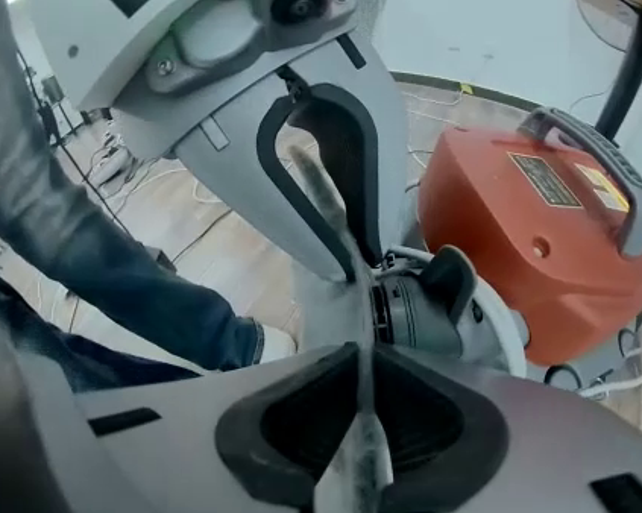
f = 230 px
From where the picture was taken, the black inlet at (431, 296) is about 122 millimeters away.
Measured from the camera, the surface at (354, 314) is 117 millimeters away.
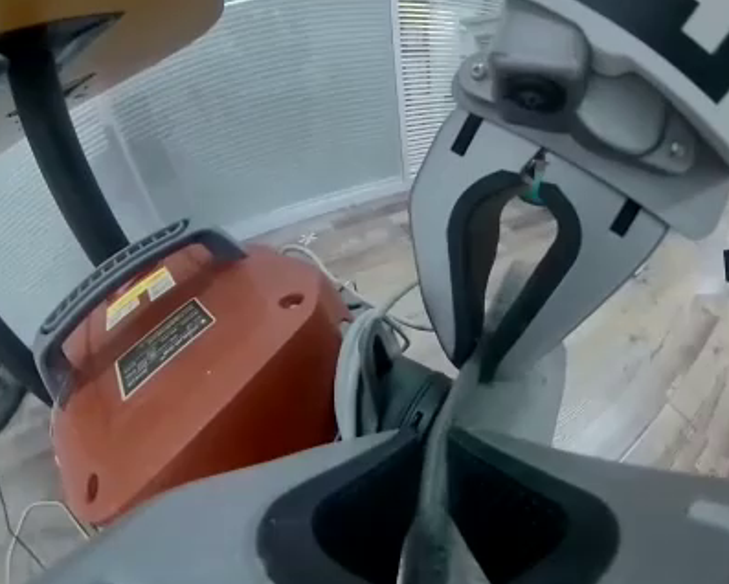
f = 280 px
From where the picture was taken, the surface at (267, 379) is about 110 millimeters away.
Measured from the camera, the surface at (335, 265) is 951 millimeters away.
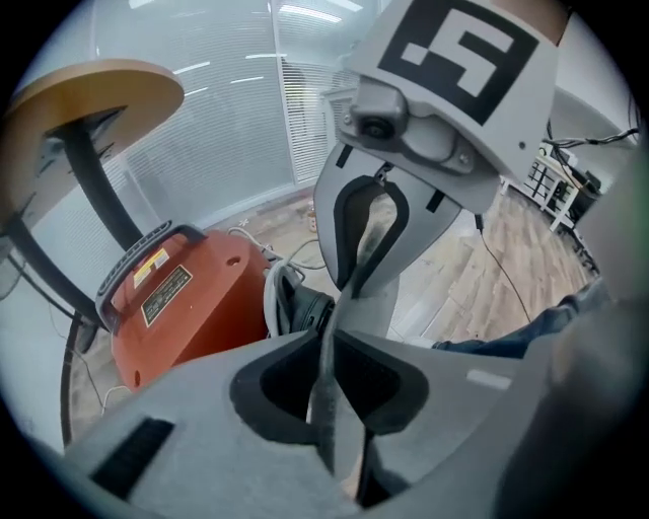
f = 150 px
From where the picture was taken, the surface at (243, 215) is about 1053 millimeters away.
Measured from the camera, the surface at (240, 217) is 1038 millimeters away.
